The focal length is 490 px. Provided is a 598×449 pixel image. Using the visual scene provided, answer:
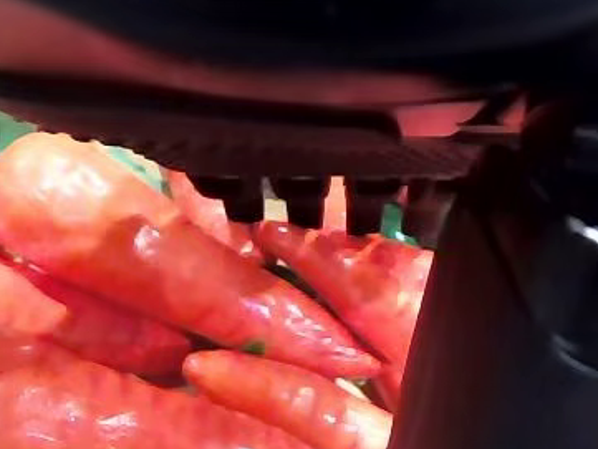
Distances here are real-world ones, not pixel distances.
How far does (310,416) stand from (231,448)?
25 millimetres

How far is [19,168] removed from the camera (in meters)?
0.144

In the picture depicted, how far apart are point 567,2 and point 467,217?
0.027 m

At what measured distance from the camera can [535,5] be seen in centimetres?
4.3

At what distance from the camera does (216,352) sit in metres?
0.149

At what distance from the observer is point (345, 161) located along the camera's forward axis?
0.235ft

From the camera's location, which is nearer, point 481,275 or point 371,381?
point 481,275

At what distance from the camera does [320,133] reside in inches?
2.46

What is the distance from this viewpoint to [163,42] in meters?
0.049

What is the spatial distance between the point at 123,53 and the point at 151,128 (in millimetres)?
14

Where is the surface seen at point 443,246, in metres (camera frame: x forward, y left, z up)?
(0.068, -0.021, -0.003)

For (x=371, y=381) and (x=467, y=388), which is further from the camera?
(x=371, y=381)

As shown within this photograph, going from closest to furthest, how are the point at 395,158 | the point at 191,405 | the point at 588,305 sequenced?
the point at 588,305 < the point at 395,158 < the point at 191,405

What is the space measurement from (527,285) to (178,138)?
0.152 ft

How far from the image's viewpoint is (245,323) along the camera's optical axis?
0.498ft

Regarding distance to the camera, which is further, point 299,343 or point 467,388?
point 299,343

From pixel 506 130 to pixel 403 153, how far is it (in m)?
0.013

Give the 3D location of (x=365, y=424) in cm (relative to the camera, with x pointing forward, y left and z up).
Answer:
(14.6, -2.0, -6.2)

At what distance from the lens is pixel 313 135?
0.063 meters

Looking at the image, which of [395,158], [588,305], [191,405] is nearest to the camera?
[588,305]

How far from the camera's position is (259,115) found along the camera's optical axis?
58mm

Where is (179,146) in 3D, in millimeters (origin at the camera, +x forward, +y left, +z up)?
(69, 16, 10)

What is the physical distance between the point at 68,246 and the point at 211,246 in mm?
39
